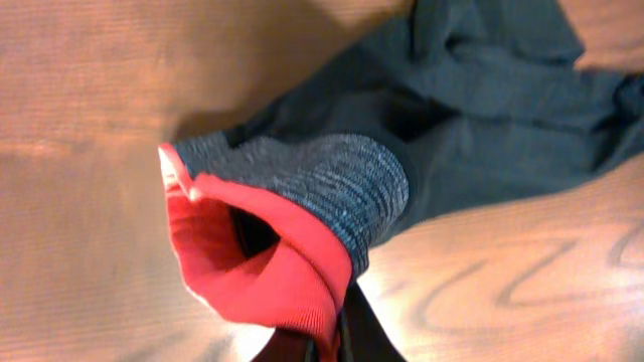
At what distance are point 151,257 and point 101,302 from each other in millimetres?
59

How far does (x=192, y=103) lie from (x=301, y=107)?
9.8 cm

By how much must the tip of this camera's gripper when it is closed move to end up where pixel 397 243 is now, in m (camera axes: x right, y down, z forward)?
(0.075, 0.029, 0.232)

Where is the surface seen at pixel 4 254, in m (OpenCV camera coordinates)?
(-0.275, 0.063, 0.279)

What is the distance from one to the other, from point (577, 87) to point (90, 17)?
0.47 m

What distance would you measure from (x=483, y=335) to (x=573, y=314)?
0.356 ft

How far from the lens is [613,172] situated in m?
0.36

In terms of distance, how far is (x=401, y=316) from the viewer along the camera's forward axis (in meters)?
0.33

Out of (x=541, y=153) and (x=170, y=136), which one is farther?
(x=541, y=153)

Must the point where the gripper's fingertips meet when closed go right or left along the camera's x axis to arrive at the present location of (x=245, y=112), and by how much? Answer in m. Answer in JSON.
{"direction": "left", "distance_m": 0.072}

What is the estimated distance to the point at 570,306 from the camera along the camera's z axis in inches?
14.06

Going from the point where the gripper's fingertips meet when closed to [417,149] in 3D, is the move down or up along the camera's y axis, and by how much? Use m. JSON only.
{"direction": "up", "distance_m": 0.065}

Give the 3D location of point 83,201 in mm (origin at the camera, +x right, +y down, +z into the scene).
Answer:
(-213, 18, 285)

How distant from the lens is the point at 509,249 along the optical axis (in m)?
0.34

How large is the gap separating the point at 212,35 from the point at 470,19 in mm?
246

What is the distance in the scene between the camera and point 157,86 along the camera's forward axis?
0.949 ft

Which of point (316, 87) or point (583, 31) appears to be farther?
point (583, 31)

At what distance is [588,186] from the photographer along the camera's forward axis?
35.4cm

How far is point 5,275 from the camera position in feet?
0.92

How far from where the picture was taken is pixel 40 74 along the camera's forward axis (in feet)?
0.91

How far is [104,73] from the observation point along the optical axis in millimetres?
283

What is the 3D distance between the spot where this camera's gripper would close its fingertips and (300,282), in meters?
0.02

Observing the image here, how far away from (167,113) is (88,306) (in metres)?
0.19

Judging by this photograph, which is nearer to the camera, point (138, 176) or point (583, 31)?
point (138, 176)

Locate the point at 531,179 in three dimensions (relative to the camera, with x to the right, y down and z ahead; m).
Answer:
(0.215, -0.002, 0.336)
